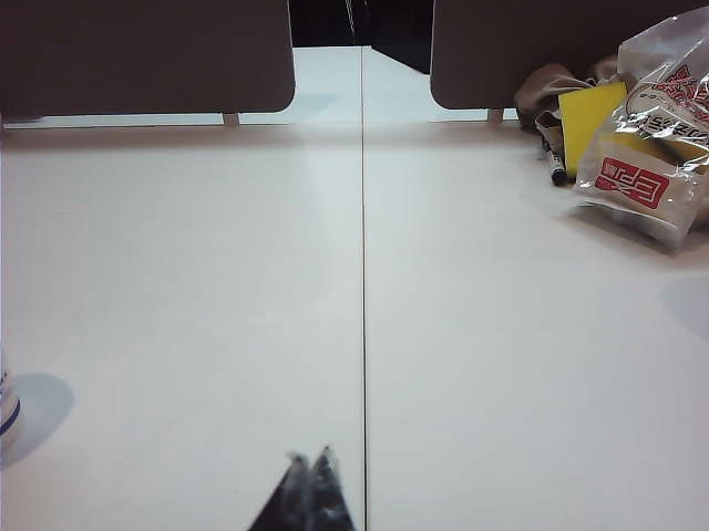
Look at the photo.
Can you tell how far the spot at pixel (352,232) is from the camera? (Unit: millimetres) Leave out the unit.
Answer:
476
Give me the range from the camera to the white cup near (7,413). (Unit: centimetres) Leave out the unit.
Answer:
27.6
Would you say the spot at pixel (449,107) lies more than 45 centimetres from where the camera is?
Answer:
Yes.
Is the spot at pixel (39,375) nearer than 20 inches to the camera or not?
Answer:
Yes.
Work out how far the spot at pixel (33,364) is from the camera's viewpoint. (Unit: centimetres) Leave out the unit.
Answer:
32.7
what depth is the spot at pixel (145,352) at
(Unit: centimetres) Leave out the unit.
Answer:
33.6
